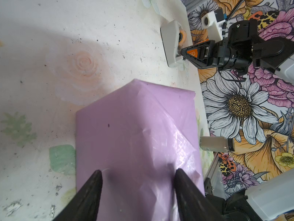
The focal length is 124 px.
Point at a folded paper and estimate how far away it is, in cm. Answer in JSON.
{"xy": [134, 133], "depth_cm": 8.0}
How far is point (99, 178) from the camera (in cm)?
9.0
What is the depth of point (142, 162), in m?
0.076
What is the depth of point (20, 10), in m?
0.142
